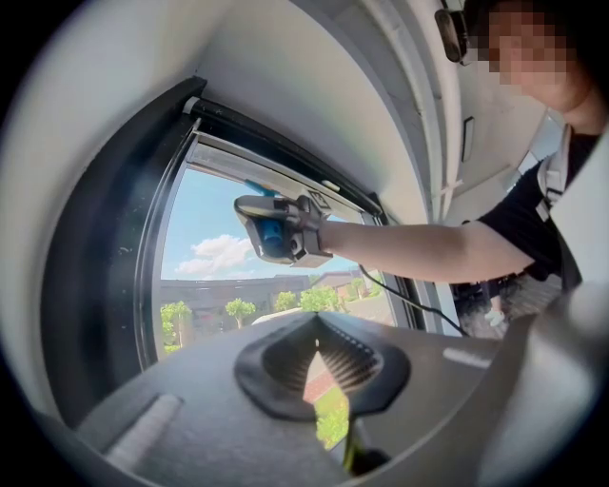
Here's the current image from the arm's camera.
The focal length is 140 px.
Which has the larger depth value, the spot at (x=367, y=207) or the spot at (x=365, y=126)?
The spot at (x=367, y=207), by depth.
Need depth of the spot at (x=310, y=126) from the camera.
It's roughly 14.4 inches from the lens.
Is the spot at (x=258, y=161) more remote from the camera than the spot at (x=403, y=219)?
no
closer to camera: the spot at (x=329, y=123) or the spot at (x=423, y=208)?
That would be the spot at (x=329, y=123).
